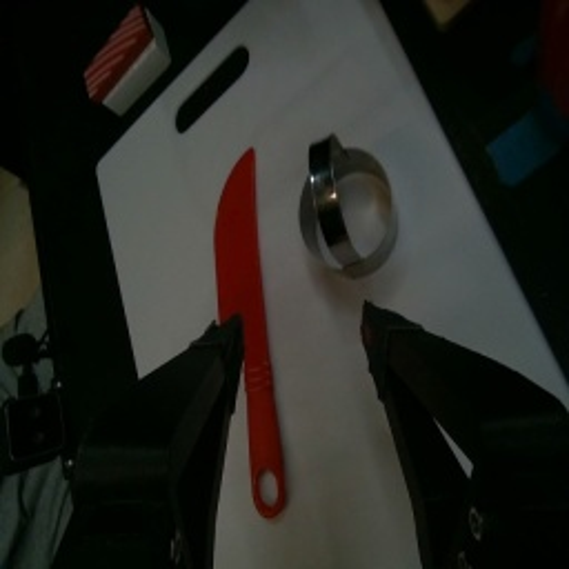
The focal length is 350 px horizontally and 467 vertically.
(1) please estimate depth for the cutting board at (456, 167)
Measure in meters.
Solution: 0.195
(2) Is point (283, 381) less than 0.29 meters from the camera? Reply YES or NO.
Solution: YES
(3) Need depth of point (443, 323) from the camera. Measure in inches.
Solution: 7.4
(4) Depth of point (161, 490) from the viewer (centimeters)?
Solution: 7.0
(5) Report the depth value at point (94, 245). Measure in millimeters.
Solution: 309
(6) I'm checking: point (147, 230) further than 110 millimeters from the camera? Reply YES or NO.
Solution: YES
